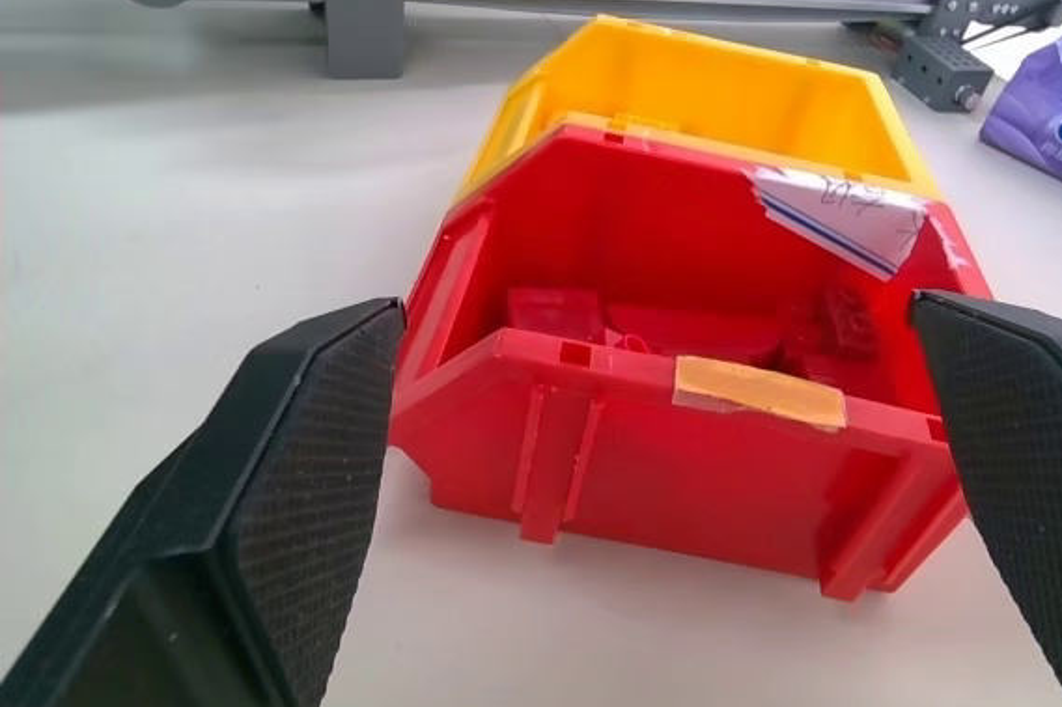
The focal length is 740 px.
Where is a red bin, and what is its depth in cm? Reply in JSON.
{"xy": [691, 364], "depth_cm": 16.3}
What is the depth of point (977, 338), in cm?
8.7
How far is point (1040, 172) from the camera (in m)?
0.48
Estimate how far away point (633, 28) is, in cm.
33.2
